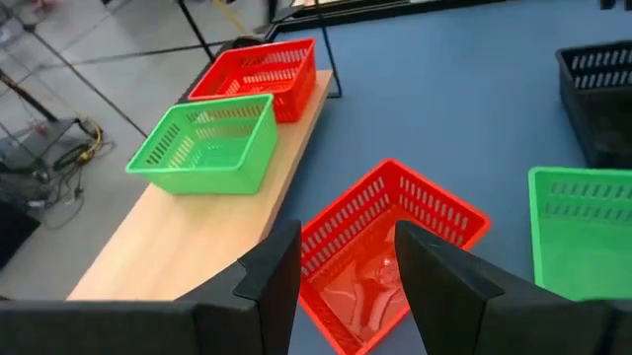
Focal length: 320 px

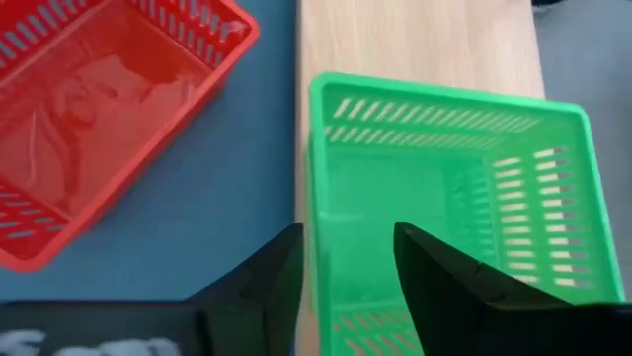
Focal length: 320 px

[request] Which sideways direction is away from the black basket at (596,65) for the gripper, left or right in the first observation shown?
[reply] Left
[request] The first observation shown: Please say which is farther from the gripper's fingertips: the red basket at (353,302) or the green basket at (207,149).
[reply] The green basket
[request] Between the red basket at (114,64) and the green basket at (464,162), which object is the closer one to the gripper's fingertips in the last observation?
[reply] The green basket
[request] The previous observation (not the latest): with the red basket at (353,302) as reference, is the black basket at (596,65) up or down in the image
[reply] Up
